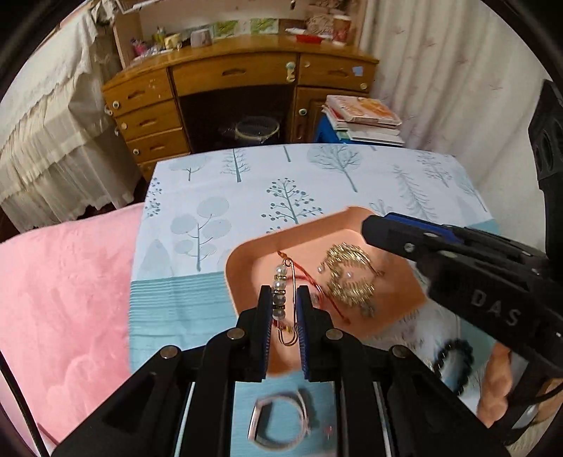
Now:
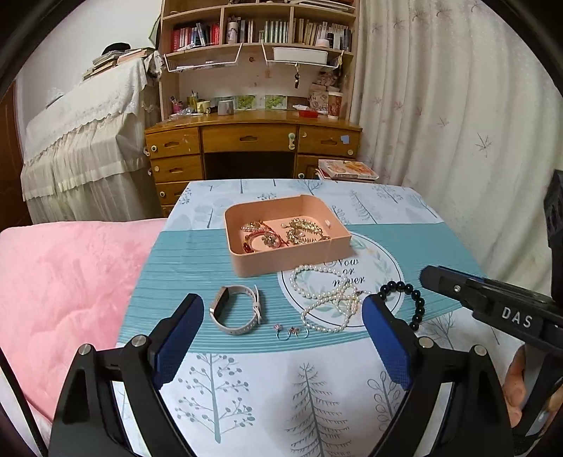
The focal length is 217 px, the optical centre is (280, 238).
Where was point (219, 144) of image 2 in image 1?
[196, 83]
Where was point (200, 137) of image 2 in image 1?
[171, 79]
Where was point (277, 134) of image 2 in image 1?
[271, 64]
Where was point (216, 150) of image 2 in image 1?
[194, 91]
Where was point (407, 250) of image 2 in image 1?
hidden
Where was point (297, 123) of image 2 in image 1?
[295, 51]
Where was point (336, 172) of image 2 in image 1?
[353, 115]
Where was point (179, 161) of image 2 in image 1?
[149, 112]
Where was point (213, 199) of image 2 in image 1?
[197, 201]
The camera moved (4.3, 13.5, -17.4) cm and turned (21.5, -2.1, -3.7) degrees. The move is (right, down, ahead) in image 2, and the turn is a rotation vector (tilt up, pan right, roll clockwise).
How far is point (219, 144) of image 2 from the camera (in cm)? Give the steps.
Same point in image 1: (196, 83)
Lens distortion: too large to triangulate
Depth by eye ≈ 100.8 cm
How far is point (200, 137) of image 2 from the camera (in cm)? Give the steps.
Same point in image 1: (171, 79)
Lens distortion: too large to triangulate
Depth by eye ≈ 97.7 cm
